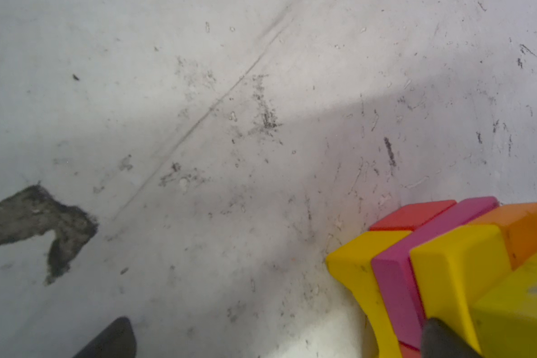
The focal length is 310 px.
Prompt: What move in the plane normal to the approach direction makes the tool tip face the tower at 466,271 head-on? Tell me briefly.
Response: Shift it 55 millimeters to the right and 21 millimeters up.

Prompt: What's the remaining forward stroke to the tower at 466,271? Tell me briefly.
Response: It's 5 millimeters.

